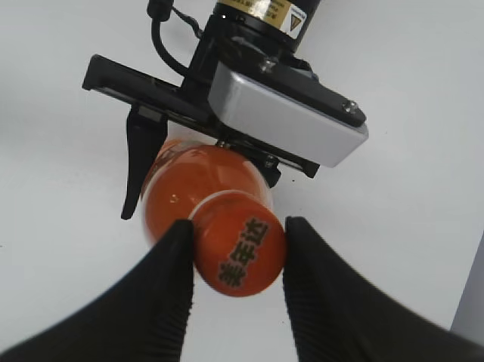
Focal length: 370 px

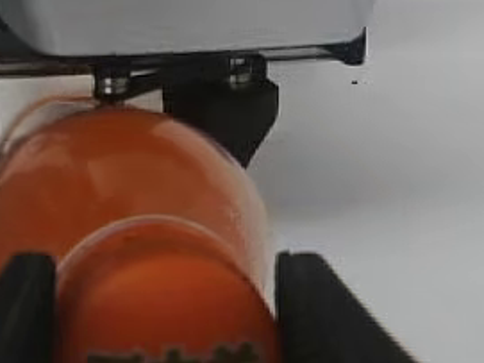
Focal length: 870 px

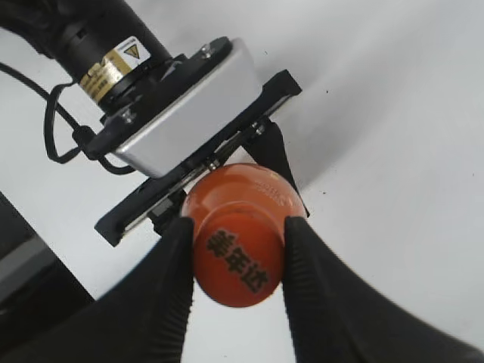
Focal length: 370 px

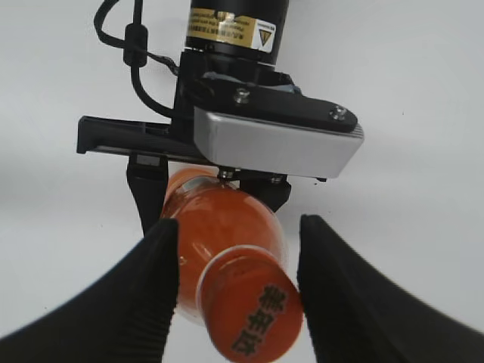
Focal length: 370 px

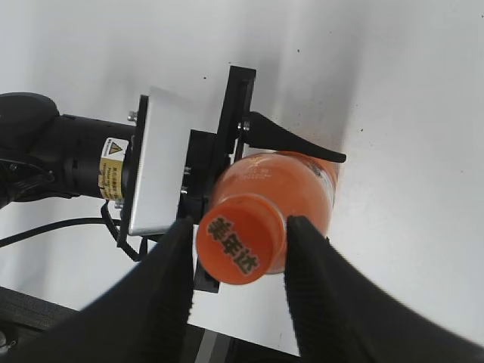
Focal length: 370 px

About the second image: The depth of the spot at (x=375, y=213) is 0.370 m.
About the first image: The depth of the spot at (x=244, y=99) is 0.149 m.
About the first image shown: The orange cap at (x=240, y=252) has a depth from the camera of 0.112 m.
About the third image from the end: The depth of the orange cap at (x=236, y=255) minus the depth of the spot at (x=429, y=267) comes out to -0.235 m.
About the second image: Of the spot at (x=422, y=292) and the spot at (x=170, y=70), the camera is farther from the spot at (x=422, y=292).
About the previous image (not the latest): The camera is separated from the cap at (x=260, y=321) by 0.107 m.
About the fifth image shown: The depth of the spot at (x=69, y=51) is 0.421 m.
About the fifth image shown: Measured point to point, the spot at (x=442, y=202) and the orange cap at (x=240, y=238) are 0.267 m apart.
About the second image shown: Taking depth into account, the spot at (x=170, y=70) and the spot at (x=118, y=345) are 0.125 m apart.
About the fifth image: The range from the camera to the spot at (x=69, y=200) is 0.431 m.
